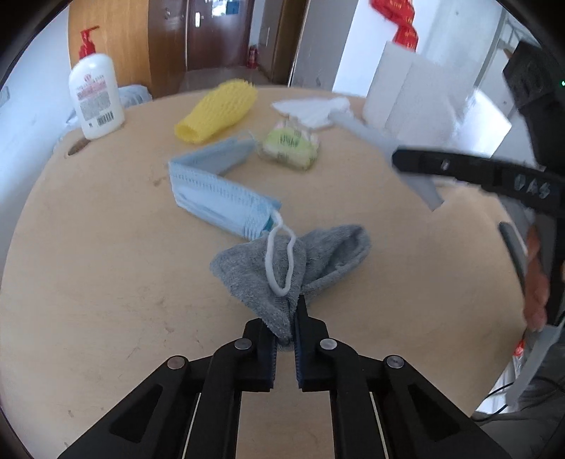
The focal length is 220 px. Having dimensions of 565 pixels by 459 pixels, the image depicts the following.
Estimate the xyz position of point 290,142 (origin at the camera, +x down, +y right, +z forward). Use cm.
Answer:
(-11.1, 0.7, 21.4)

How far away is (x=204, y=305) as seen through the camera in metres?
0.135

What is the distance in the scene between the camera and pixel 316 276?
13.1cm

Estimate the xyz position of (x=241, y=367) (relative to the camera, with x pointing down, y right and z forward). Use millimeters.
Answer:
(45, -16, 71)

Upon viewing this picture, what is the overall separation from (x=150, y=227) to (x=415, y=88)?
13.34 inches

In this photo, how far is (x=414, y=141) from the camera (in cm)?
22.4

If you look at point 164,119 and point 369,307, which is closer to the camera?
point 369,307

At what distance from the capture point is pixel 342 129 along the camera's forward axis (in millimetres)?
285

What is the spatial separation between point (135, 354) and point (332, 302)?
14.5 cm

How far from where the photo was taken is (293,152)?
0.698 ft

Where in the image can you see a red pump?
(87, 48)

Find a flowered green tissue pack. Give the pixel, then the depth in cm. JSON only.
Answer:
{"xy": [290, 145], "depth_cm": 21.3}

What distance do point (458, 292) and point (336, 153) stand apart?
8.40 inches

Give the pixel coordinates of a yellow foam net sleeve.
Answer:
[215, 113]

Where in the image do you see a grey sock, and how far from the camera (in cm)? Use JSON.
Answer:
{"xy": [318, 258], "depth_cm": 13.3}

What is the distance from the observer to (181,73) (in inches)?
76.44

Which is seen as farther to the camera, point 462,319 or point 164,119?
point 164,119

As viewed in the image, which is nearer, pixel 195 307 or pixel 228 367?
pixel 228 367

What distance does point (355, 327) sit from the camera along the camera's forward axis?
0.142m

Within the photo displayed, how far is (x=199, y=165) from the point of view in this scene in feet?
0.548

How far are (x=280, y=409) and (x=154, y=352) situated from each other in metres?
0.089

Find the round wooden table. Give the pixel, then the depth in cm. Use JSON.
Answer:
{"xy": [106, 282], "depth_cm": 12.7}
